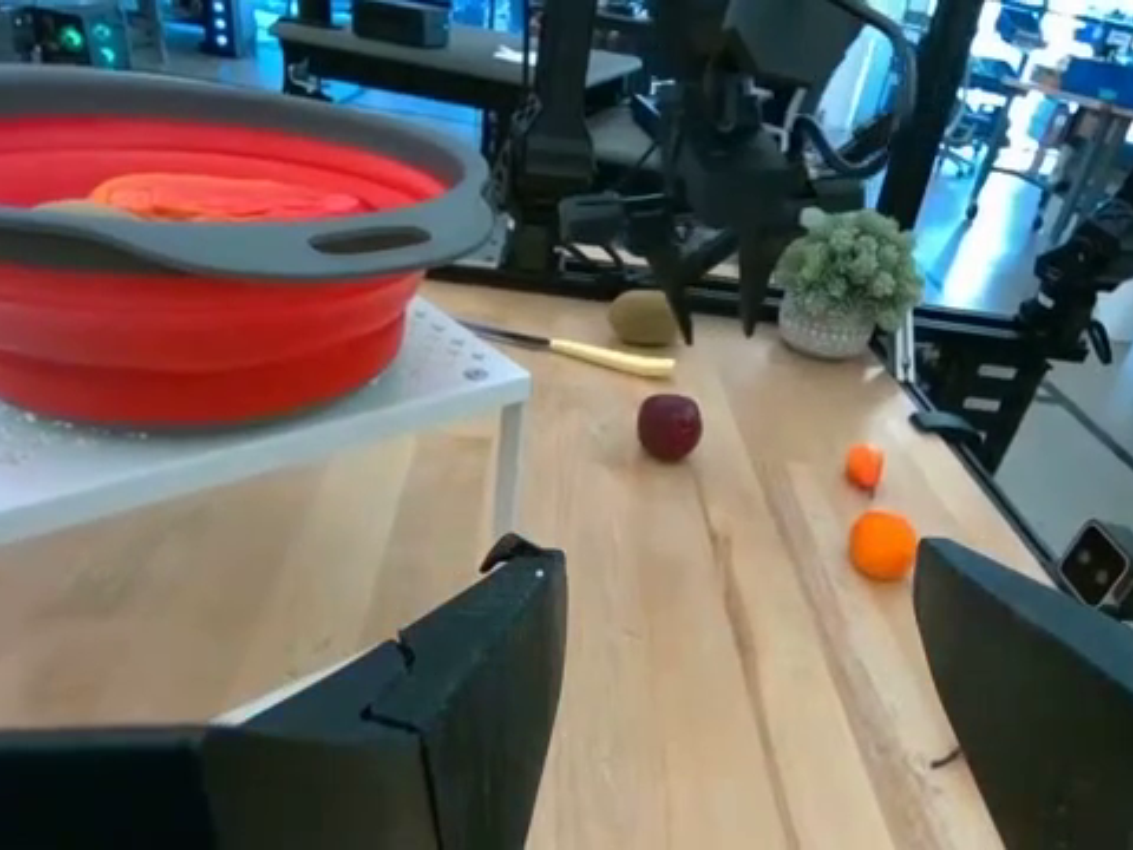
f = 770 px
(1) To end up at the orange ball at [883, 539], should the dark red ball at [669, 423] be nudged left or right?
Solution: Right
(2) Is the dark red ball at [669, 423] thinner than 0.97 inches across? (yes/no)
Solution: No
